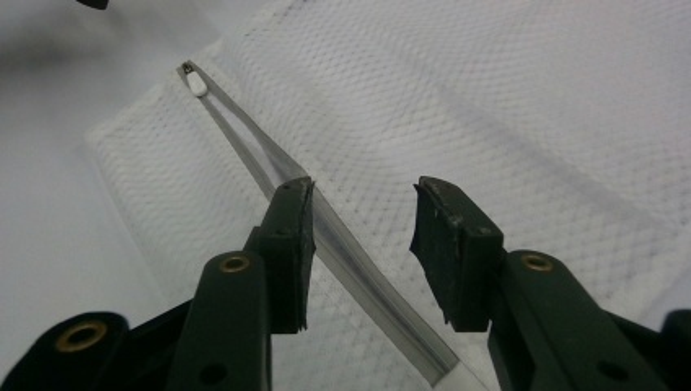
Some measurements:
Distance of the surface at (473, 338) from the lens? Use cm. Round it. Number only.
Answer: 14
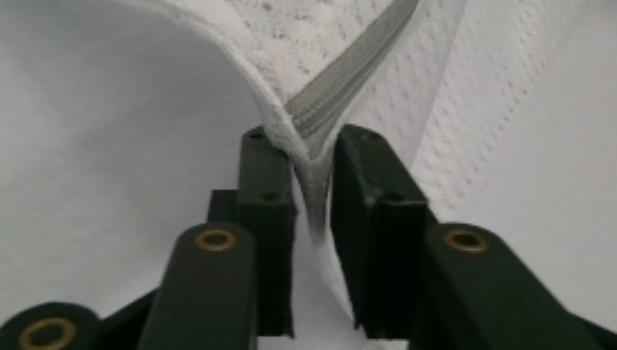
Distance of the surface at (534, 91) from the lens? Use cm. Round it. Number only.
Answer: 21
